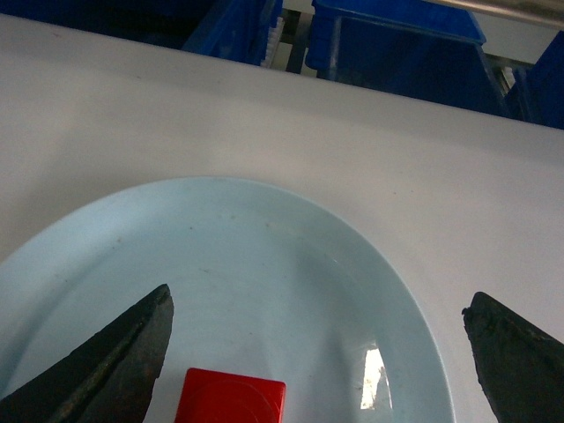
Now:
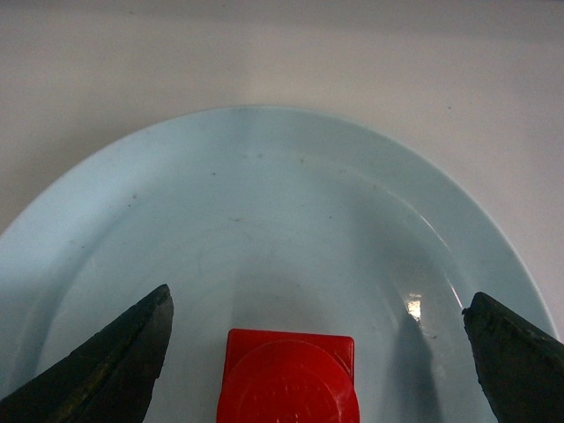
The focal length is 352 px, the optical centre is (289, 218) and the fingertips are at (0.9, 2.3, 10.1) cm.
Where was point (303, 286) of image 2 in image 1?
[254, 334]
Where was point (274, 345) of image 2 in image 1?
[223, 384]
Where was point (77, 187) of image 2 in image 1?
[71, 228]
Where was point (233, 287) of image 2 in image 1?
[195, 330]
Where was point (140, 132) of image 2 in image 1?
[133, 188]
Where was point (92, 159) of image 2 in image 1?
[89, 207]
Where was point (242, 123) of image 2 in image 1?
[221, 190]
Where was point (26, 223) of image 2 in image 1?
[22, 256]
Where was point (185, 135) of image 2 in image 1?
[172, 194]
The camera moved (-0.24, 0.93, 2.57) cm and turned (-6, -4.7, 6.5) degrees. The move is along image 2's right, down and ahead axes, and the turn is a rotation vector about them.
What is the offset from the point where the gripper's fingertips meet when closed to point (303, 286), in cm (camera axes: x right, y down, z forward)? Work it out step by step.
In image 1: (254, 334)
Lens distortion: small
Corrected for the turn = (254, 334) rotated by (6, 4.7, -6.5) degrees = (294, 296)
Shift in y = 296 - 286 = 10 px
Pixels from centre = 296 - 218 = 78 px
Depth = (focal length * move down - pixels from centre * move ahead) / shift = (352 * 0.93 - 78 * 2.57) / 10 = (327.36 - 200.46) / 10 = 126.9 / 10 = 12.7 cm
Right of the camera = (x - centre x) * depth / focal length = (303 - 289) * 12.7 / 352 = 0.5 cm
Down from the camera = (y - centre y) * depth / focal length = (286 - 218) * 12.7 / 352 = 2.5 cm
Offset = (right, down, depth) - fingertips = (0.5, 2.5, 12.7) - (0.9, 2.3, 10.1) = (-0.4, 0.2, 2.6) cm
Between the fingers? no
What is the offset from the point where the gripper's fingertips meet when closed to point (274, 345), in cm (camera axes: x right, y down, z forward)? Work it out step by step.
In image 1: (223, 384)
Lens distortion: small
Corrected for the turn = (223, 384) rotated by (6, 4.7, -6.5) degrees = (271, 344)
Shift in x = 271 - 274 = -3 px, too small to triangulate
Estimated depth: about 9.7 cm
Right of the camera = (x - centre x) * depth / focal length = (274 - 289) * 9.7 / 352 = -0.4 cm
Down from the camera = (y - centre y) * depth / focal length = (345 - 218) * 9.7 / 352 = 3.5 cm
Offset = (right, down, depth) - fingertips = (-0.4, 3.5, 9.7) - (0.9, 2.3, 10.1) = (-1.3, 1.2, -0.4) cm
Between the fingers? yes
